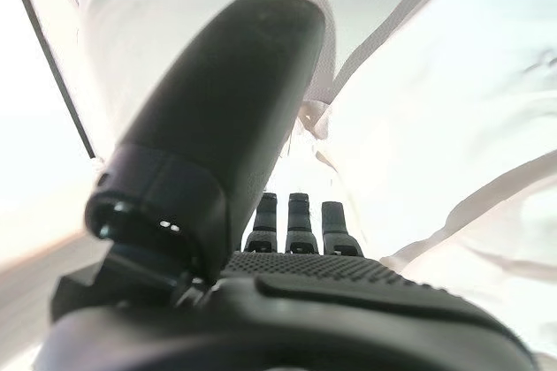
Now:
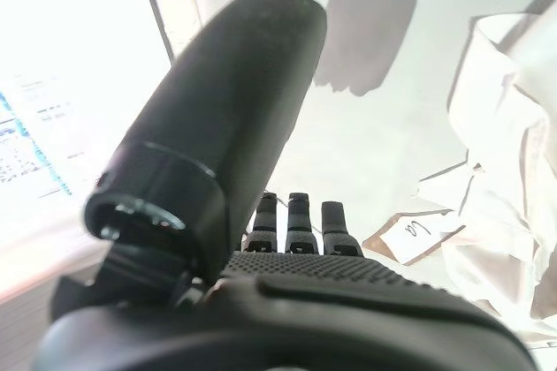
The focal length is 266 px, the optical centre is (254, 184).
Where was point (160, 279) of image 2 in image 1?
on the gripper
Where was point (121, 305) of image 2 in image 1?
on the gripper
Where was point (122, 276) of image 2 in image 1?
on the gripper
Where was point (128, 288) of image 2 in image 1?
on the gripper
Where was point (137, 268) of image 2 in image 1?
on the gripper
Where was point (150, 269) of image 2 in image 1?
on the gripper
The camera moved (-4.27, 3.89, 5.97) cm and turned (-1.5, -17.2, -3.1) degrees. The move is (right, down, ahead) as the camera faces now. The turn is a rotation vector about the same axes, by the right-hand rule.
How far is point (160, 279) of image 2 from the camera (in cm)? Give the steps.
Match in image 1: it moves with the camera, so can't triangulate
Depth by eye ≈ 4.8 cm
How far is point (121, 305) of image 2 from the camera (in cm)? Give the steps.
Match in image 1: it moves with the camera, so can't triangulate
Depth by eye ≈ 4.8 cm
